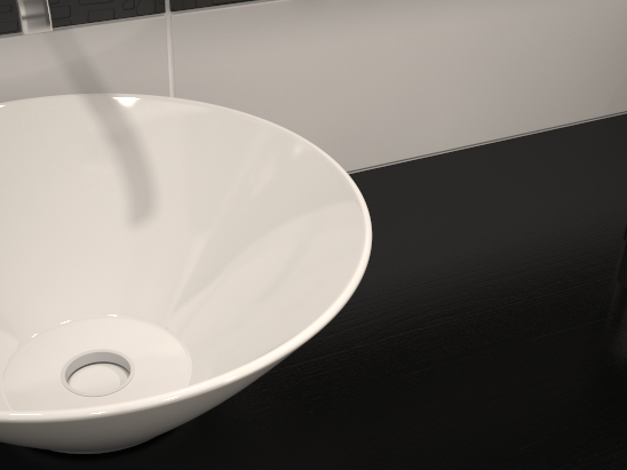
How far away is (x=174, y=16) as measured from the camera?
126 centimetres

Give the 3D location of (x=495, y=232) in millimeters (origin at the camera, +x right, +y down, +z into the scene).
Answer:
(249, -3, 1380)

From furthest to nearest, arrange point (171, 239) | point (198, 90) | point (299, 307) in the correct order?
point (198, 90), point (171, 239), point (299, 307)

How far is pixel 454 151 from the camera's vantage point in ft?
5.17

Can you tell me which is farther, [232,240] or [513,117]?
[513,117]

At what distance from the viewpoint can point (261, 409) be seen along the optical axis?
3.50ft

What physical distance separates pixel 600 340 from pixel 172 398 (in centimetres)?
61

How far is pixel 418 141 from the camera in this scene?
154cm

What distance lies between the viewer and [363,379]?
3.65 feet

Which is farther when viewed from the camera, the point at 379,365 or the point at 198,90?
the point at 198,90

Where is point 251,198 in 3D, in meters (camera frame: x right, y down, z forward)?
(-0.07, -0.04, 1.14)

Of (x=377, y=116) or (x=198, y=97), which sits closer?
(x=198, y=97)

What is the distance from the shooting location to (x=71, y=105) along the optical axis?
119 centimetres

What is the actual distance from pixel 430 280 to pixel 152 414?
571 millimetres

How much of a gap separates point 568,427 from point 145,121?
590 mm

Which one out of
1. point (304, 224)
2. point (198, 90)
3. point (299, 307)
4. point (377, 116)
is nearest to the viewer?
point (299, 307)

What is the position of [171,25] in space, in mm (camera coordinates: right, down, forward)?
(-176, -258, 1265)

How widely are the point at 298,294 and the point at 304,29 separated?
1.59 feet

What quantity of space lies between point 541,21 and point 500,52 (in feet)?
0.26

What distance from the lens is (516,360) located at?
115cm

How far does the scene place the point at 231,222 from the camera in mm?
1141

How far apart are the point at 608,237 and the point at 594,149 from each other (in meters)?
0.26

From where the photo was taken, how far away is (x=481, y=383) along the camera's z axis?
1.11m
